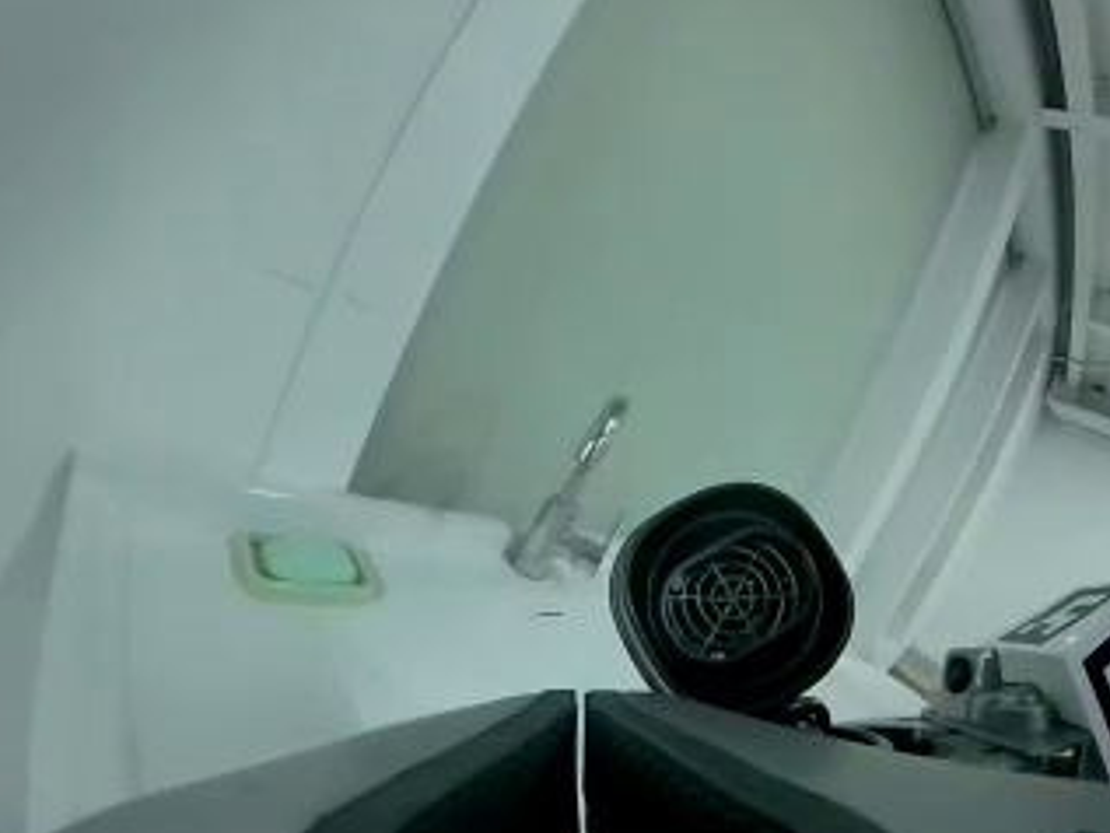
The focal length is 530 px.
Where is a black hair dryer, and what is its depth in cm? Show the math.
Location: (730, 593)
Opposite edges: (612, 564), (854, 624)
Size in the image = sqrt((854 - 612)**2 + (624 - 564)**2) = 249 px
True size ~ 7.3 cm
Distance from the camera = focal length * true size / size in the image = 530 * 7.3 / 249 = 15.5 cm
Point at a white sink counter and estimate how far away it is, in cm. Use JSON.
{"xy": [190, 624], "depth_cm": 33.8}
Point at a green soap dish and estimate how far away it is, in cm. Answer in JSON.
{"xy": [302, 565], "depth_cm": 43.9}
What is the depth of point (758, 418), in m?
1.255
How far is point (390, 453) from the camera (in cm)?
70.6
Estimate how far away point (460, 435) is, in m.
0.765
